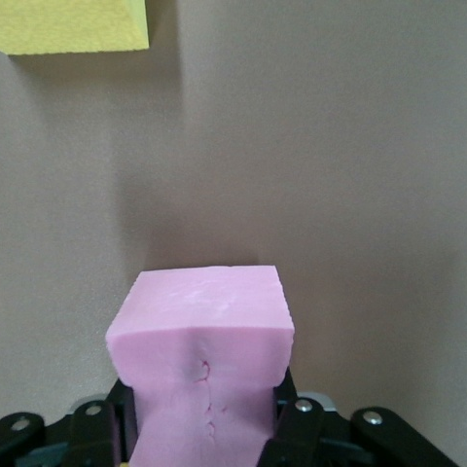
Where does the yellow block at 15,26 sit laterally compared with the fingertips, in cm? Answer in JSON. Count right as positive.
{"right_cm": -6}

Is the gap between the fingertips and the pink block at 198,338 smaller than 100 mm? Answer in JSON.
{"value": true}

